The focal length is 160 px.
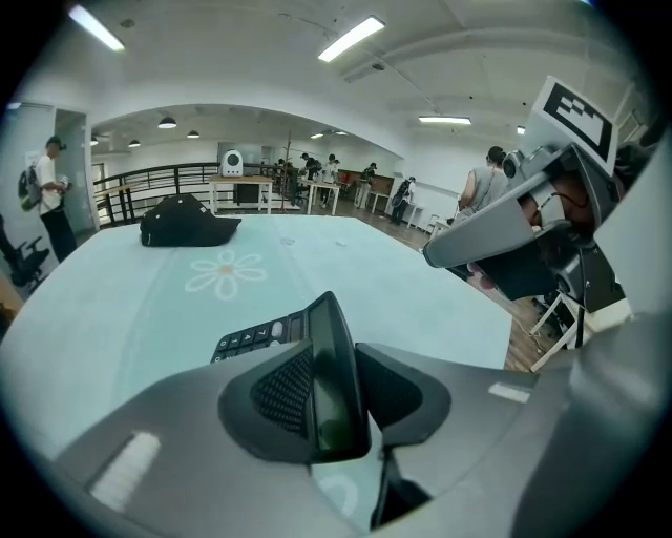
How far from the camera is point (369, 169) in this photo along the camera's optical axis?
192.74 inches

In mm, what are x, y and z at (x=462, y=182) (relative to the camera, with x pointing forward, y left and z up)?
(3283, -3401, 2257)

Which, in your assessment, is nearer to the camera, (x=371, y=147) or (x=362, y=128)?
(x=362, y=128)

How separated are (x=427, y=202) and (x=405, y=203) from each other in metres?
0.722

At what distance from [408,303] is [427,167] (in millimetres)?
5427

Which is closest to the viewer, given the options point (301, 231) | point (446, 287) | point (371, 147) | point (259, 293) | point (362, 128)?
point (259, 293)

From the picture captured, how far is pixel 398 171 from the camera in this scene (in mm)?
4701

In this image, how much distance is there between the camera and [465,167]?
10.108 feet

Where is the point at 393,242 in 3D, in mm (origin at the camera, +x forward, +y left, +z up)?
(608, -229, 96)

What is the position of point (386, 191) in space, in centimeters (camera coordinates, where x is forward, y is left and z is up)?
(526.7, -184.1, 269.4)

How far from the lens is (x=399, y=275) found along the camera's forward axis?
1.242 feet

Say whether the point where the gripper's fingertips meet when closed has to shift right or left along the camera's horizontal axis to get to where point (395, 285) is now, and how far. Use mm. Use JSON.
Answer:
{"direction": "right", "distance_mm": 125}

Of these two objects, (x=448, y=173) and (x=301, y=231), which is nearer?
(x=301, y=231)

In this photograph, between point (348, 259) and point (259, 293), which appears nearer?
point (259, 293)

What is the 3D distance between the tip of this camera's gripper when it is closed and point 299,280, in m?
0.197

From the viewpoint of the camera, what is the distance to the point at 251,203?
10.902 ft

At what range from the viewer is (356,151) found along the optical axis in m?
5.183

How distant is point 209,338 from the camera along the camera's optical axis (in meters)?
0.152

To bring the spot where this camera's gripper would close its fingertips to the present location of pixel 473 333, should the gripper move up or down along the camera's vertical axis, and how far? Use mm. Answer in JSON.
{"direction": "down", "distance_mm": 80}

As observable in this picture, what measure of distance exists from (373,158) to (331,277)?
6.282 metres

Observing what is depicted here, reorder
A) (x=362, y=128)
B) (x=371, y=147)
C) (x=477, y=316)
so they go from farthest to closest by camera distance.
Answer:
(x=371, y=147)
(x=362, y=128)
(x=477, y=316)

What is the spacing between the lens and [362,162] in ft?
17.276

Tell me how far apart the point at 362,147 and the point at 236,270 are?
259.74 inches

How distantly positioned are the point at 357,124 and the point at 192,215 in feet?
14.935

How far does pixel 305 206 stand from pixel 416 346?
4.399 m

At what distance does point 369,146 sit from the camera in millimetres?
4906

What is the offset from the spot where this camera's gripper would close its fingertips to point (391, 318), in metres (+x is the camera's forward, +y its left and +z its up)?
(0.139, -0.084, -0.035)
